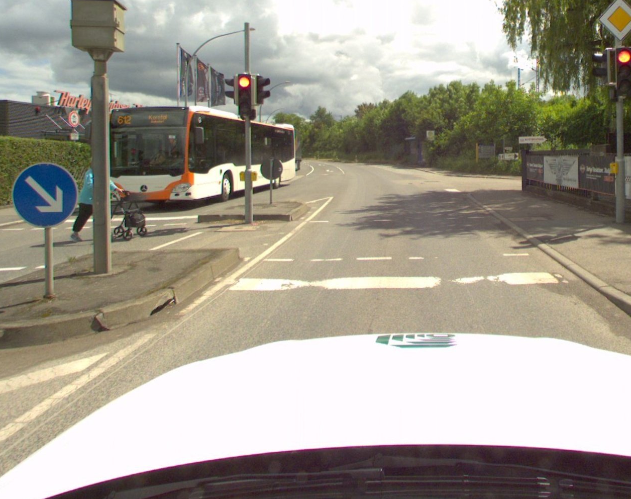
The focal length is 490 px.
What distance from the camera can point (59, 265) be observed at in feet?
24.8

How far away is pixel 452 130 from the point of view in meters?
43.3

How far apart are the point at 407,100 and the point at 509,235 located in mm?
55376

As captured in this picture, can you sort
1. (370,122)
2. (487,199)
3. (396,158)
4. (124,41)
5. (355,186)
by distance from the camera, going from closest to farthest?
(124,41) < (487,199) < (355,186) < (396,158) < (370,122)

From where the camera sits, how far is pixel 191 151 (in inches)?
597

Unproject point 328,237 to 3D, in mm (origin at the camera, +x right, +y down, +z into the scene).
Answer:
(304, -236, 8984)

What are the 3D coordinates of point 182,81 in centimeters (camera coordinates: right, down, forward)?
(-777, -1000, 3005)

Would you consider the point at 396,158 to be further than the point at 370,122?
No

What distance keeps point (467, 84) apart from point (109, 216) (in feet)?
155

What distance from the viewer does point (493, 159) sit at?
32.0 metres

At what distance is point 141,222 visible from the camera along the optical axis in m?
9.97

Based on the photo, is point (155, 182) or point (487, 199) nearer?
point (487, 199)

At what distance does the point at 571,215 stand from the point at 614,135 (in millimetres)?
11913

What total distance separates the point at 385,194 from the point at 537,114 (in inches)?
885

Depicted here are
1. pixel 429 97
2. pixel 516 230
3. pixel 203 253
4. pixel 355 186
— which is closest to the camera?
pixel 203 253

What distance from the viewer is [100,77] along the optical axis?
19.3 feet

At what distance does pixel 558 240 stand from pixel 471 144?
1301 inches

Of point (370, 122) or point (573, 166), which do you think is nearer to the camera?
point (573, 166)

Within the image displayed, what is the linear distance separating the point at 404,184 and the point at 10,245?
16.0 meters

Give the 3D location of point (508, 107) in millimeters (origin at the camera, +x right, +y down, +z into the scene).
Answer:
(13983, -9901, 32329)

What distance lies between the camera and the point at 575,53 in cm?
1581

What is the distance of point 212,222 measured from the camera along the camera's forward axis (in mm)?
11215

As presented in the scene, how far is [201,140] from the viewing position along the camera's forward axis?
14.4 metres
